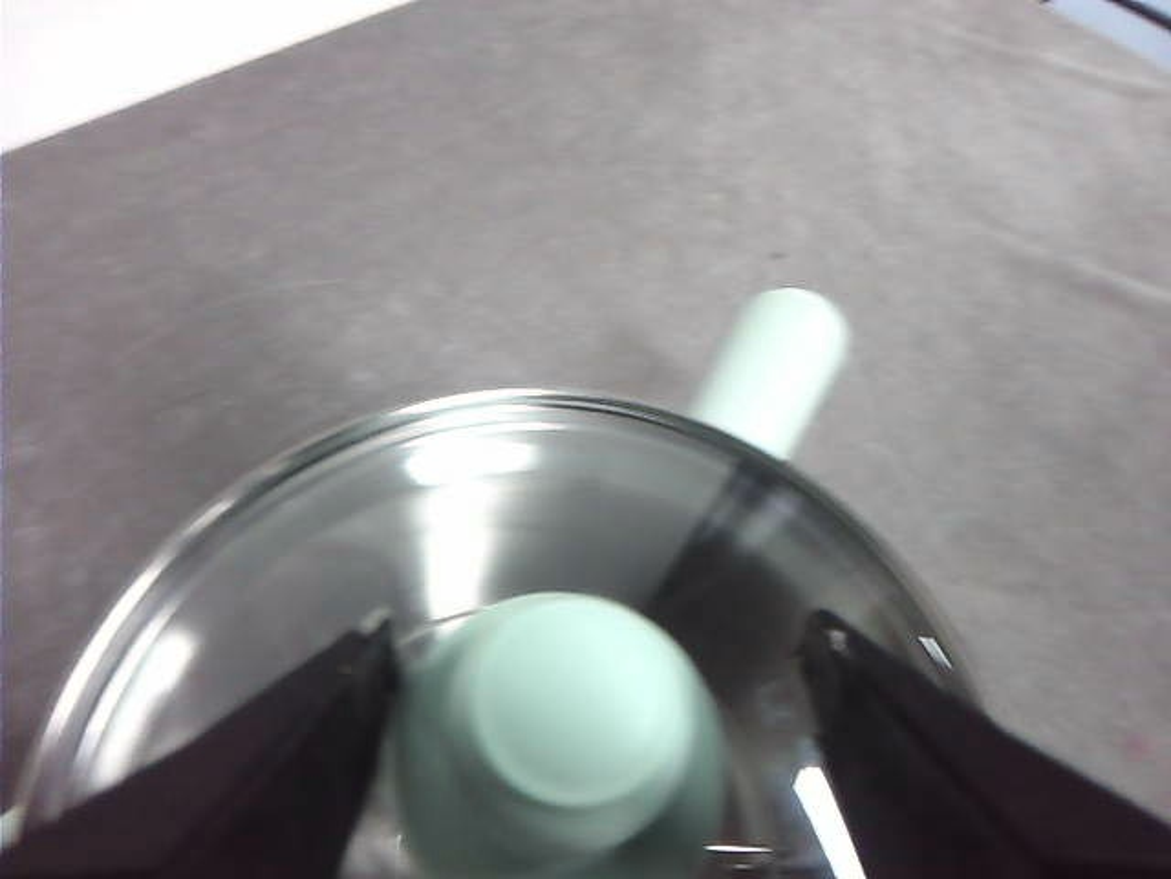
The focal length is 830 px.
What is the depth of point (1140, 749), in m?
0.301
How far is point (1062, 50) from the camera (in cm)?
56.8
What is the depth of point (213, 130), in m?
0.425
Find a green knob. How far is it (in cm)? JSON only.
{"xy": [560, 724], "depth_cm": 10.1}
